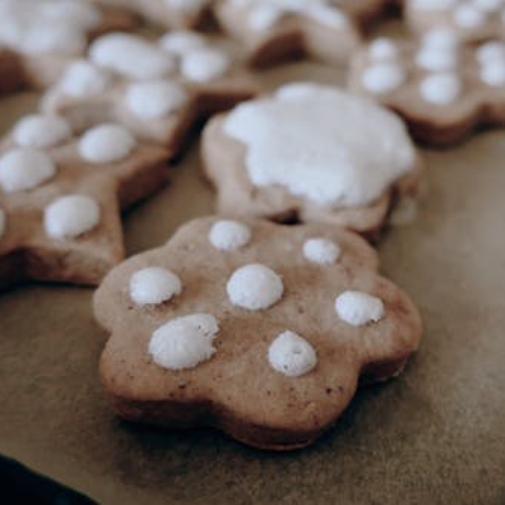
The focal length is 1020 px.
the cookie with white icing dots at <252, 329> span across (m) = 0.059
length estimate for the white icing dot at <184, 341> (m) = 0.013
the white icing glaze at <322, 144> major axis length (m) = 0.043
the white icing glaze at <322, 144> distance from viewpoint (m) = 0.227
the white icing dot at <184, 341> to the white icing glaze at <322, 144> dist (m) = 0.063
